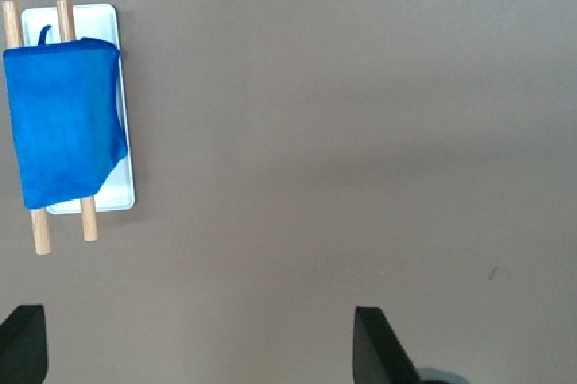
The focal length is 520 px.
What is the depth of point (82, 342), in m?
0.668
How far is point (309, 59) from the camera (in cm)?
61.4
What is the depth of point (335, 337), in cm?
68.0
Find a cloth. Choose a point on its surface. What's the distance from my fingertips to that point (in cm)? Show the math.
Where the fingertips would meet: pixel (200, 337), depth ≈ 16.4 cm
Cloth: pixel (69, 134), depth ≈ 50.4 cm
Forward = object depth − fingertip depth = 50.4 − 16.4 = 34.0 cm
Right of the fingertips ≈ -14.8 cm
Down from the fingertips ≈ -6.9 cm
Total distance = √(forward² + right² + down²) = √(34.0² + (-14.8)² + (-6.9)²) = 37.7 cm
